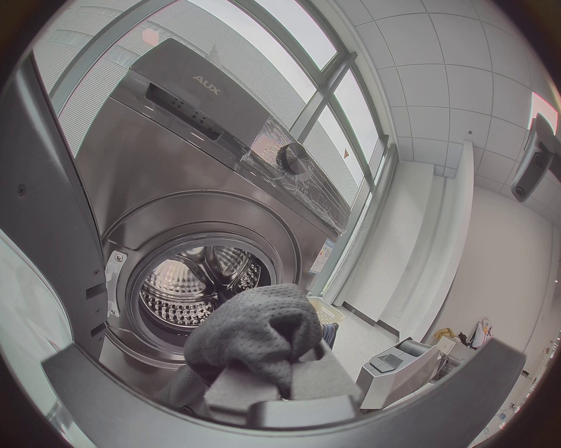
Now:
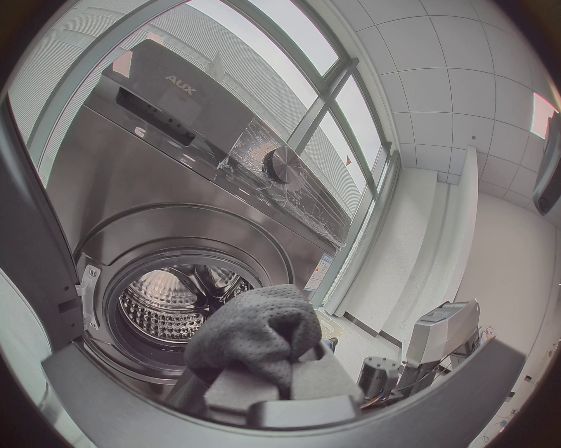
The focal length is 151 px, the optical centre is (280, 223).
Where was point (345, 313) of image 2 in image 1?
[344, 303]
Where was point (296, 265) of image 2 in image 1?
[303, 248]
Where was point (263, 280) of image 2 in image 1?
[275, 261]
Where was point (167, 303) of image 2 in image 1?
[176, 292]
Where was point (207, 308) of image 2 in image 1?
[215, 296]
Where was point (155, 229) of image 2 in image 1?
[184, 213]
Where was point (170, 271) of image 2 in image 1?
[180, 261]
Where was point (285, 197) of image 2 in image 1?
[295, 186]
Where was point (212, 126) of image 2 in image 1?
[236, 123]
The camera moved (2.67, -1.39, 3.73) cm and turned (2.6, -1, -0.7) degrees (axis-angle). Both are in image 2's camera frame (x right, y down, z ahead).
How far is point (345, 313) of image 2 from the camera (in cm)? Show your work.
Same point in image 1: (344, 303)
Lens distortion: too large to triangulate
Depth by eye ≈ 202.5 cm
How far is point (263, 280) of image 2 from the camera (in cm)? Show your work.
Same point in image 1: (275, 261)
Lens distortion: small
Corrected for the turn = (275, 261) rotated by (-2.6, 1, 0.7) degrees = (277, 268)
Shift in x = 277 - 263 = 14 px
Pixels from centre = 277 - 280 = -3 px
Depth = (focal length · move right - pixels from centre · move ahead) / shift = (151 · 2.67 - (-3) · 3.73) / 14 = (403.17 - (-11.19)) / 14 = 414.36 / 14 = 29.6 cm
